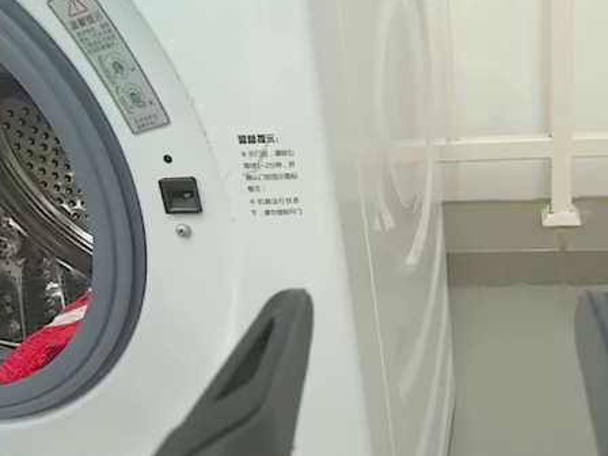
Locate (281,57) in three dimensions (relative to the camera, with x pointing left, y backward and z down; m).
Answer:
(0.011, -0.349, -0.086)

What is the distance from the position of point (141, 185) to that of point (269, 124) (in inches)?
4.04

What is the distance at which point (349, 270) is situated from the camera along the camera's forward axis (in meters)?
0.394

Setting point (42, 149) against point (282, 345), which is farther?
point (42, 149)

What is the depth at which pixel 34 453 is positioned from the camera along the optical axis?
542mm

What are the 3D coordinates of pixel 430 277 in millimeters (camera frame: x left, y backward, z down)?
(-135, -708, 53)

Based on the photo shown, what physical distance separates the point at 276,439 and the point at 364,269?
33.8 cm

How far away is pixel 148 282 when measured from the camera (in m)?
0.450

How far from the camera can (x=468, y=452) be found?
834 millimetres

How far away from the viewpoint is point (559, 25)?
1.130 m

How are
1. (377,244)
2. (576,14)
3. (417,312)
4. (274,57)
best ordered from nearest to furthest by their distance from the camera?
1. (274,57)
2. (377,244)
3. (417,312)
4. (576,14)

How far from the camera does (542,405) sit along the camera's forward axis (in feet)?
2.942

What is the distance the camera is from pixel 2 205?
89.8cm

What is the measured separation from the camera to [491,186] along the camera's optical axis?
54.62 inches

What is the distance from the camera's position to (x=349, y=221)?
1.297ft

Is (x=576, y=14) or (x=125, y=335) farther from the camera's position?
(x=576, y=14)

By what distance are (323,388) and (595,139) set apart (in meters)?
1.005

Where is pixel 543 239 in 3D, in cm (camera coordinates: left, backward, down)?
(-45.4, -122.7, 2.1)

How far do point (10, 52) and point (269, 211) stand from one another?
170 mm

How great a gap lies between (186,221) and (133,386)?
139mm

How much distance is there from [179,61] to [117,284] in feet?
0.527

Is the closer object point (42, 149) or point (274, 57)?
point (274, 57)

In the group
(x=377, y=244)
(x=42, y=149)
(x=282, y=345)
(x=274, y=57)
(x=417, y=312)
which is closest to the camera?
(x=282, y=345)
